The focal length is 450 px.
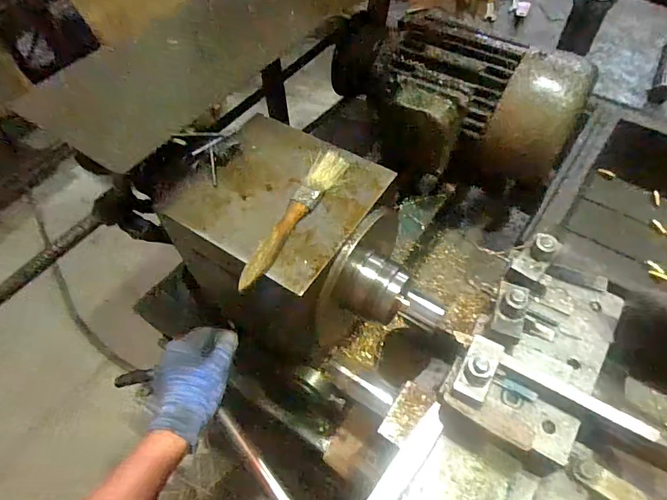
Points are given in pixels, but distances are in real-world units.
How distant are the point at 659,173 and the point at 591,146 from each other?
240mm

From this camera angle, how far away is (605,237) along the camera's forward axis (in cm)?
68.4

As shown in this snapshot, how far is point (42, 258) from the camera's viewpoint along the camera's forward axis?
1.589ft

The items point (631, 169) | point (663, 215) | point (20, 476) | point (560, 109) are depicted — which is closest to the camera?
point (560, 109)

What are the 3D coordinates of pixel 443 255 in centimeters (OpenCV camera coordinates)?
(17.5, 0.9, 72.4)

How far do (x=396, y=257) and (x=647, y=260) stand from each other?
0.369 m

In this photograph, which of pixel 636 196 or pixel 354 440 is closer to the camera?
pixel 354 440

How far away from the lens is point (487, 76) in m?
0.561

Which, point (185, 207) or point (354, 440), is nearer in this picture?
point (185, 207)

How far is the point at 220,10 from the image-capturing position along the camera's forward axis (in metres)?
0.694

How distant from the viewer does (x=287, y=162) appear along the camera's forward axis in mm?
429

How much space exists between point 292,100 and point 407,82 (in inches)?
60.66

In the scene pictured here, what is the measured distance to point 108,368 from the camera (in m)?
1.462

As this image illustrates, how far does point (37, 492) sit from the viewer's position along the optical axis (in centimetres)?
132.9

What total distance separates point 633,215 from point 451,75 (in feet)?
1.228

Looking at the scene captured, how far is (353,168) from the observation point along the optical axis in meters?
0.418

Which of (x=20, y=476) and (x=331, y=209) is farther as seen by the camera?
(x=20, y=476)

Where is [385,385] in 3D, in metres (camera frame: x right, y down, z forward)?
(0.059, 0.154, 0.513)

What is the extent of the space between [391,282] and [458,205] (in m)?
0.402

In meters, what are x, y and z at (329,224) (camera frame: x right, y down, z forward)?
(-0.004, -0.022, 0.387)

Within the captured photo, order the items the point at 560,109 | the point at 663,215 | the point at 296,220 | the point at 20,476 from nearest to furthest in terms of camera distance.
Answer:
the point at 296,220 → the point at 560,109 → the point at 663,215 → the point at 20,476

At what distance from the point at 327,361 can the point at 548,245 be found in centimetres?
25.2

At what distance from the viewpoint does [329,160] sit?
415mm
